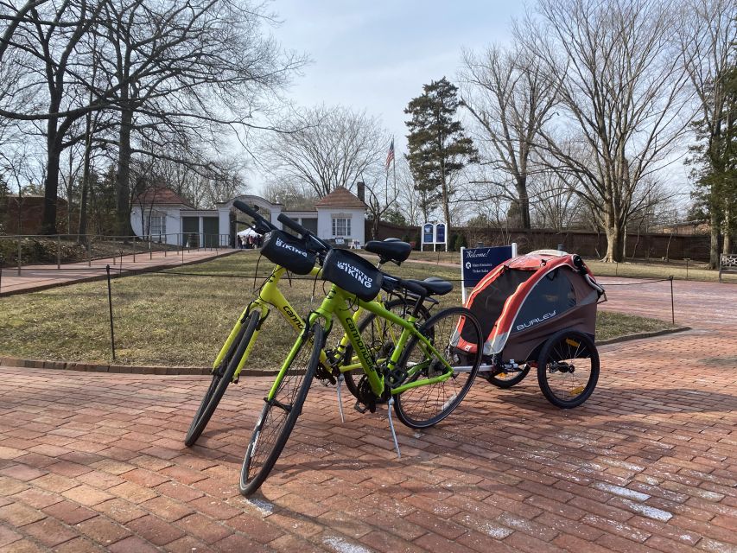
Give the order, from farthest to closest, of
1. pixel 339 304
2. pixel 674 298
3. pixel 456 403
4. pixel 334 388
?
pixel 674 298, pixel 334 388, pixel 456 403, pixel 339 304

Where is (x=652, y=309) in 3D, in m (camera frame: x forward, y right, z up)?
(13.18, 6.36, -0.74)

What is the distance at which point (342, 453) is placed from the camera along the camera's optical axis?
372 centimetres

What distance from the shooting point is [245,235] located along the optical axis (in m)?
26.5

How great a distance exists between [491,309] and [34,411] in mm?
3785

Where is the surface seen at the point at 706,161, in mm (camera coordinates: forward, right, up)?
(41281, 23661, 8079)

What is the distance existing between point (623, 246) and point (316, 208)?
22.5m

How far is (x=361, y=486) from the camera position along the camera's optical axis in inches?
127

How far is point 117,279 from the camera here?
14.8 metres

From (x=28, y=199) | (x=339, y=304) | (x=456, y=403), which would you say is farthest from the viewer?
(x=28, y=199)

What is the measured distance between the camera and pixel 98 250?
22.9 m

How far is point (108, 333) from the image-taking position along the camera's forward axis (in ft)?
25.8

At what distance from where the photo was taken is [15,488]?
10.1 ft

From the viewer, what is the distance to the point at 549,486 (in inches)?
129

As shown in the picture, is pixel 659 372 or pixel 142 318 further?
pixel 142 318

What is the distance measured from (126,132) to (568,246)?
3441 centimetres

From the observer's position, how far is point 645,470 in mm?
3525

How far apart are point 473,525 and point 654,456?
1654mm

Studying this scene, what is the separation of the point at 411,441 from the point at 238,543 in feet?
5.44

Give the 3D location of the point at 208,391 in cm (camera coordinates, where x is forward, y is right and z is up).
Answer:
(381, -103, -75)

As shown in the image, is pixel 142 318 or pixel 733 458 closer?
pixel 733 458

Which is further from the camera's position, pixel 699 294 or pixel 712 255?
pixel 712 255

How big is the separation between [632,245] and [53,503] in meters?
51.7
